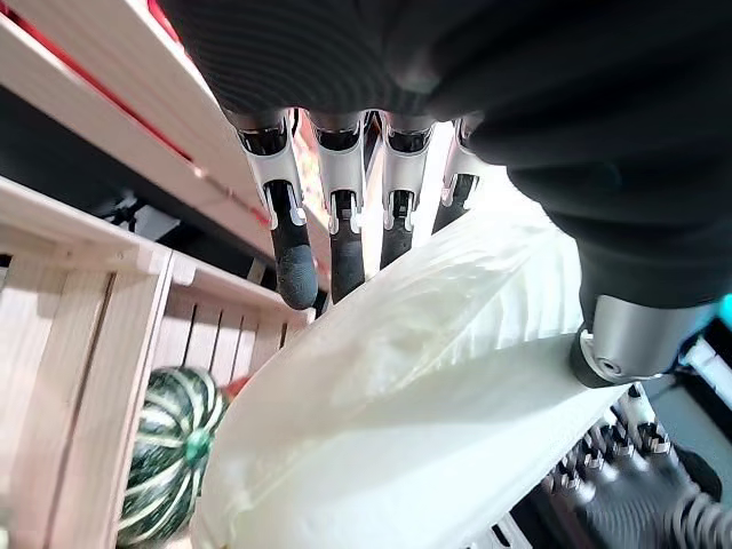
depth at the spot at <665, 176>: 5cm
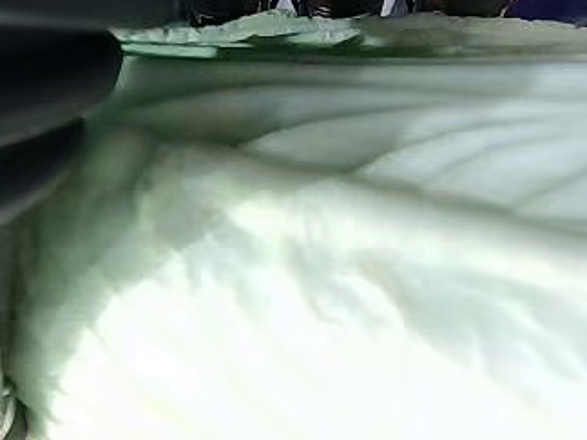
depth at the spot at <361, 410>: 7cm
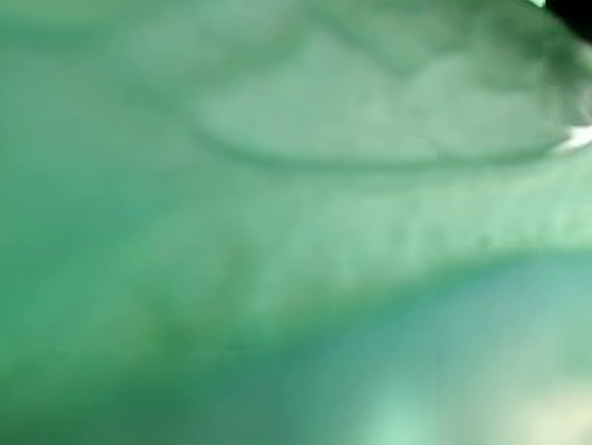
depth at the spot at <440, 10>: 8cm
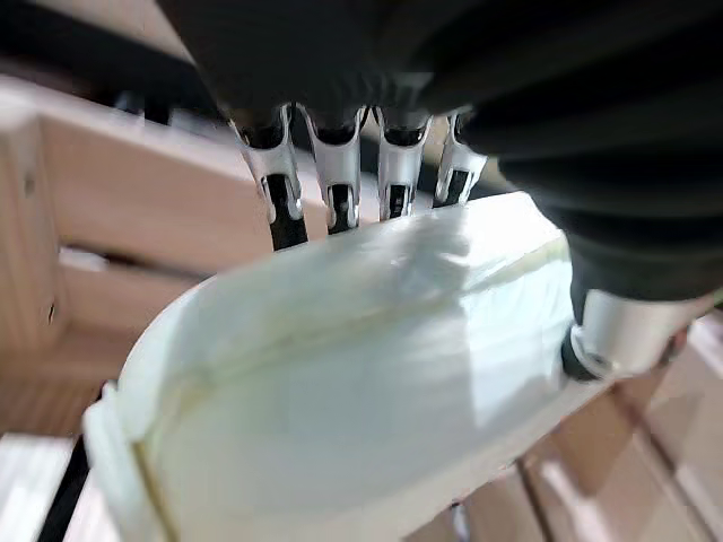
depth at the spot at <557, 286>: 11cm
